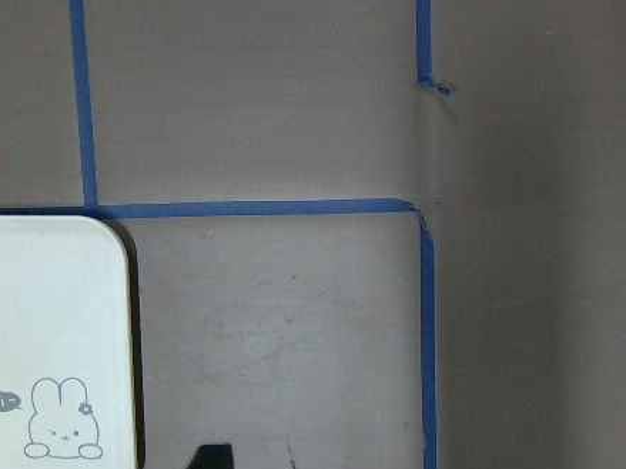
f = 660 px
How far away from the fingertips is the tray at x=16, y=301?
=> 0.429 m
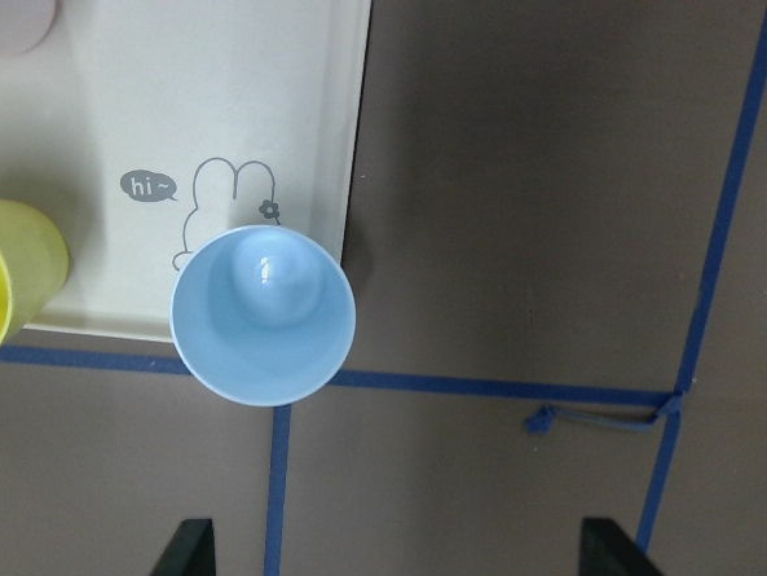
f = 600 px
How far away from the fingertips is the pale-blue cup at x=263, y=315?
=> 0.186 m
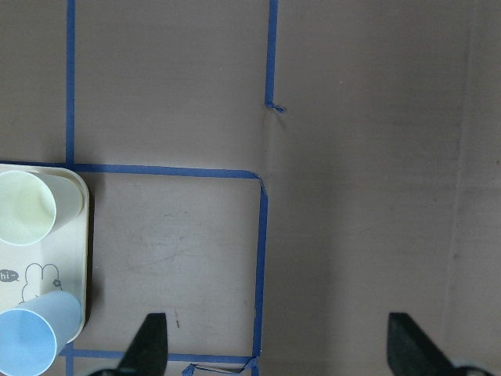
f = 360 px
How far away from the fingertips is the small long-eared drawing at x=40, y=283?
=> 0.414 m
